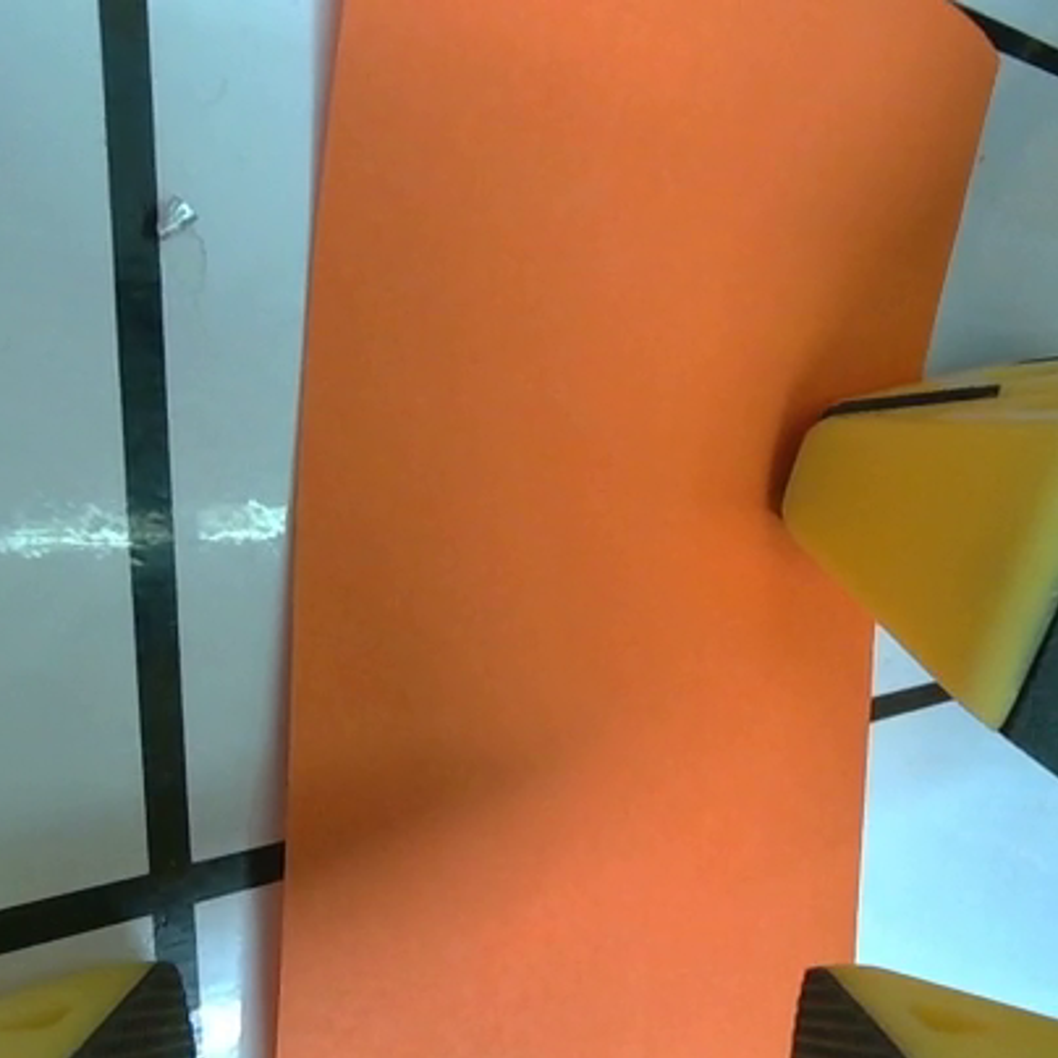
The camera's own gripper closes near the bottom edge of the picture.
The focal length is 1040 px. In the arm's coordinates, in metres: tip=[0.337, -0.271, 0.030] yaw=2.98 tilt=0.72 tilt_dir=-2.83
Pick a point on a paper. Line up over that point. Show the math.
Paper: at (587, 656)
Spot straight below the gripper: (376, 936)
Offset right in the picture ≈ 0.028 m
Offset up in the picture ≈ 0.027 m
Picture right, in the arm's axes = (cos(yaw), sin(yaw)) = (cos(2.98), sin(2.98)) = (-0.987, 0.161)
Picture up, in the arm's axes = (-sin(yaw), cos(yaw)) = (-0.161, -0.987)
Move = offset right × picture right + offset up × picture up = 0.028 × (-0.987, 0.161) + 0.027 × (-0.161, -0.987) = (-0.032, -0.022) m
New position = tip + move = (0.337, -0.271) + (-0.032, -0.022) = (0.305, -0.293) m
Length of the move = √((-0.032)² + (-0.022)²) = 0.039 m
Lined up already (within 0.02 m)? 0.039 ≥ 0.02, so no
